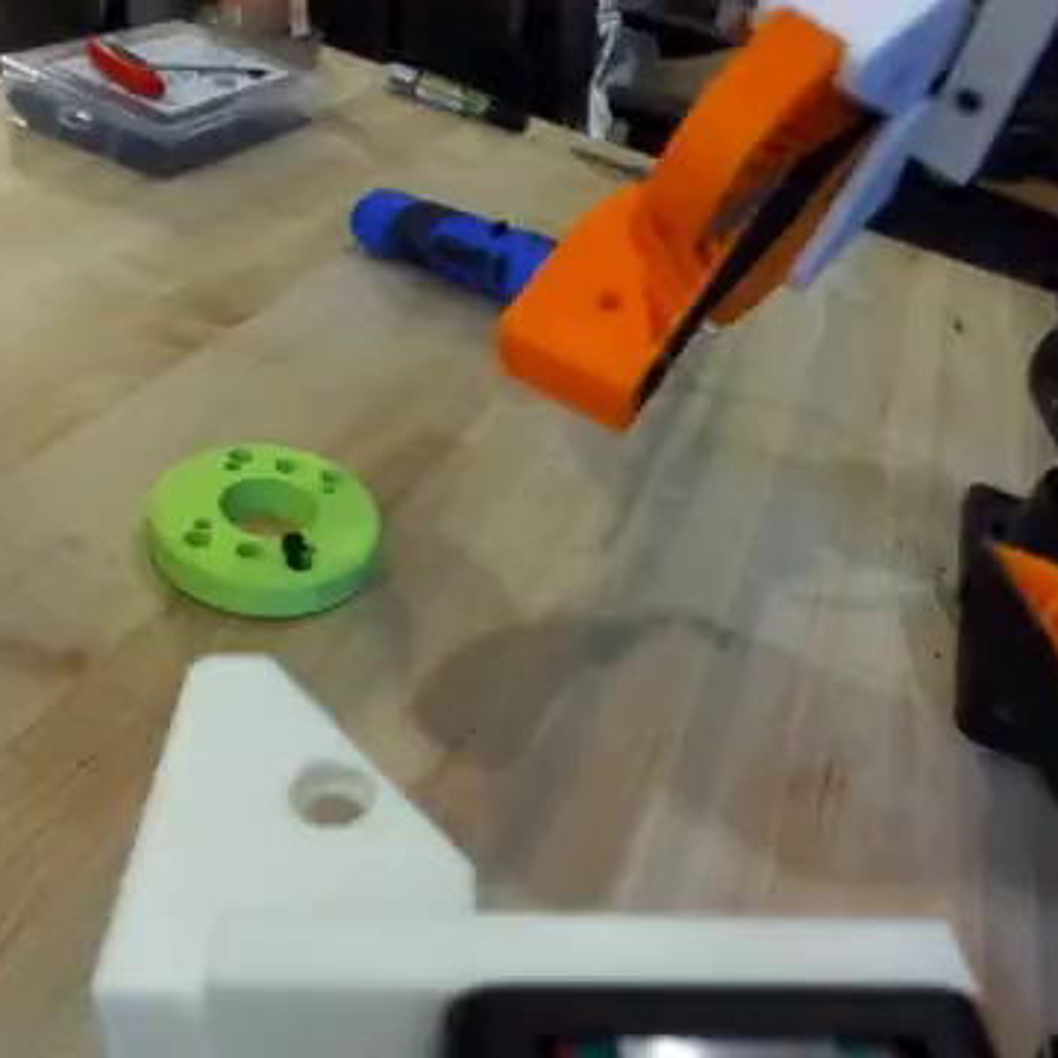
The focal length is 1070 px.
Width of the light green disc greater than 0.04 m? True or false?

true

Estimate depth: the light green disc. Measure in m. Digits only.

0.436

